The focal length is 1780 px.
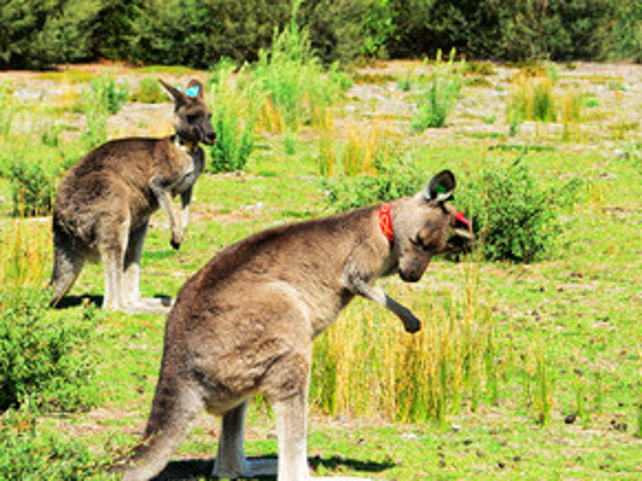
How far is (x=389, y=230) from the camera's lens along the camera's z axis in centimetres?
798

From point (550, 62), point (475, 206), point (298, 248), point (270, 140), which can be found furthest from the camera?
point (550, 62)

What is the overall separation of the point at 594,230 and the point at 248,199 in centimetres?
333

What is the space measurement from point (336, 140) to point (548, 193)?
5639mm

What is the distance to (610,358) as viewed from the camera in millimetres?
11343

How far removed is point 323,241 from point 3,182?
34.2ft

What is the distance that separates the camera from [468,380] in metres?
10.4

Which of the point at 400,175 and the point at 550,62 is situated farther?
the point at 550,62

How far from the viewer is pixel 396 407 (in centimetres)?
985

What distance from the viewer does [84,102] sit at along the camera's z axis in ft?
75.0

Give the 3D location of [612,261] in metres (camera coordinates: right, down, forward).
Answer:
(2.41, 0.17, 14.59)

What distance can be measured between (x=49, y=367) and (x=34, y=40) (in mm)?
20303

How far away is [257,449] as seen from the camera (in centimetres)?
918

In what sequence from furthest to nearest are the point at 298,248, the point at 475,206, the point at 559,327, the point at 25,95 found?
the point at 25,95 > the point at 475,206 > the point at 559,327 > the point at 298,248

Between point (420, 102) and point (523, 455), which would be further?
point (420, 102)

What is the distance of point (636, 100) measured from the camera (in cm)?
2706

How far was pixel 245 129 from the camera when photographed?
741 inches

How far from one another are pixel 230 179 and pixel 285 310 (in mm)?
10421

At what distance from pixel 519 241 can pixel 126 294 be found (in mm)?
3715

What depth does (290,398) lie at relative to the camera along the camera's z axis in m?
7.53

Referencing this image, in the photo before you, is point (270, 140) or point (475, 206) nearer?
point (475, 206)

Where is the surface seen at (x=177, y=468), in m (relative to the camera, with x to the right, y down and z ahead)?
(-0.68, 1.08, 8.46)

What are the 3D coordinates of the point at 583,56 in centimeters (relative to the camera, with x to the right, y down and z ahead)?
(486, -342, 3277)
